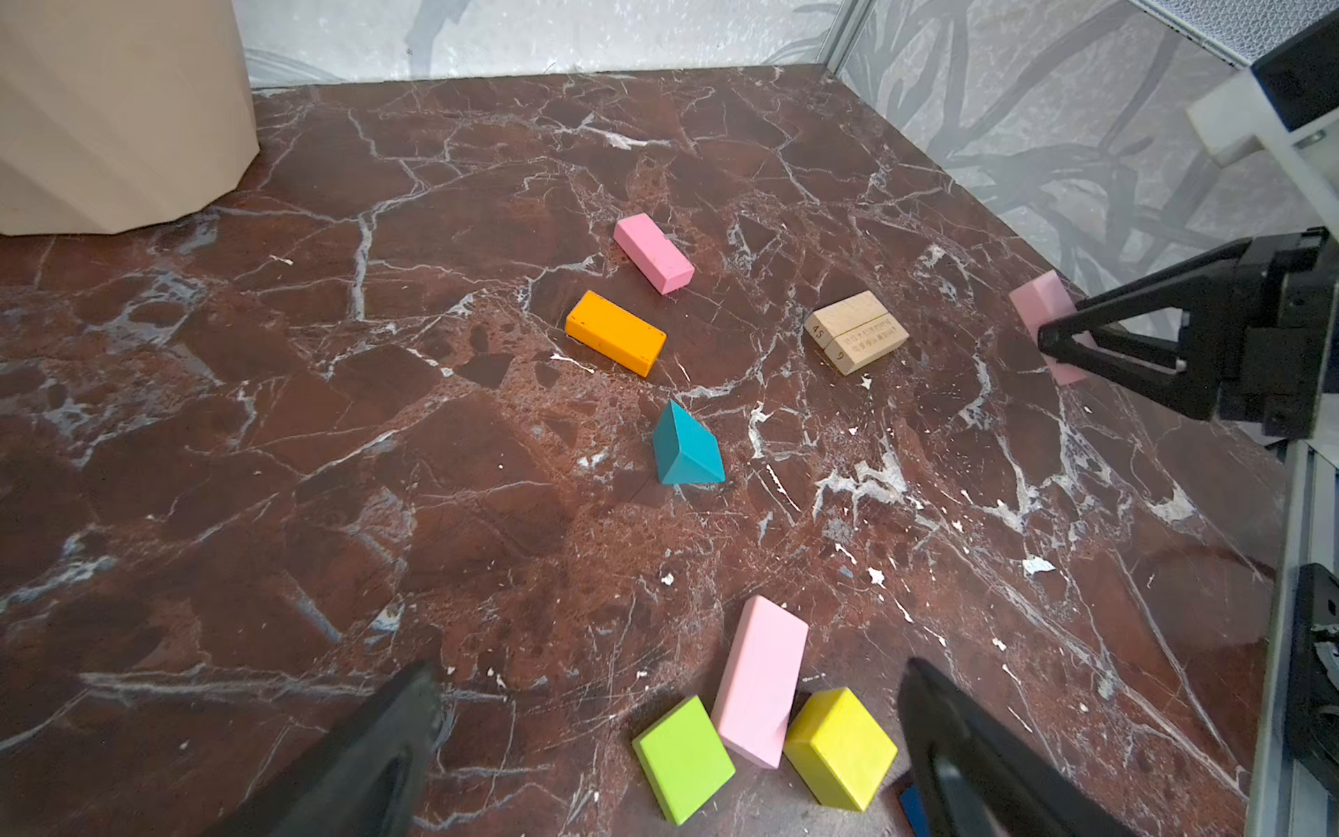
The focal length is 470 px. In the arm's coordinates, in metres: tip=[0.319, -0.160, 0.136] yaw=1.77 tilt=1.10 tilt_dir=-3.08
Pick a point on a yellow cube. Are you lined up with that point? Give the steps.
Yellow cube: pixel (839, 748)
Where the gripper would land if lowered straight down: (582, 732)
Error right in the picture ≈ 0.103 m
Error up in the picture ≈ -0.006 m
Picture right, in the arm's axes = (cos(yaw), sin(yaw)) = (cos(1.77), sin(1.77)) = (-0.198, 0.980)
Picture up, in the arm's axes = (-sin(yaw), cos(yaw)) = (-0.980, -0.198)
Move = error right × picture right + error up × picture up = 0.103 × (-0.198, 0.980) + (-0.006) × (-0.980, -0.198) = (-0.015, 0.102) m
New position = tip + move = (0.319, -0.160) + (-0.015, 0.102) = (0.304, -0.058) m
Length of the move = √((-0.015)² + 0.102²) = 0.103 m
Lined up (within 0.02 m)? 0.103 ≥ 0.02, so no
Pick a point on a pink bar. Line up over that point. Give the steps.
Pink bar: pixel (639, 236)
Where the gripper would land if lowered straight down: (582, 732)
Error right in the picture ≈ 0.012 m
Error up in the picture ≈ 0.285 m
Picture right, in the arm's axes = (cos(yaw), sin(yaw)) = (cos(1.77), sin(1.77)) = (-0.198, 0.980)
Picture up, in the arm's axes = (-sin(yaw), cos(yaw)) = (-0.980, -0.198)
Move = error right × picture right + error up × picture up = 0.012 × (-0.198, 0.980) + 0.285 × (-0.980, -0.198) = (-0.282, -0.045) m
New position = tip + move = (0.319, -0.160) + (-0.282, -0.045) = (0.037, -0.205) m
Length of the move = √((-0.282)² + (-0.045)²) = 0.286 m
Lined up before the move (within 0.02 m)? 0.286 ≥ 0.02, so no
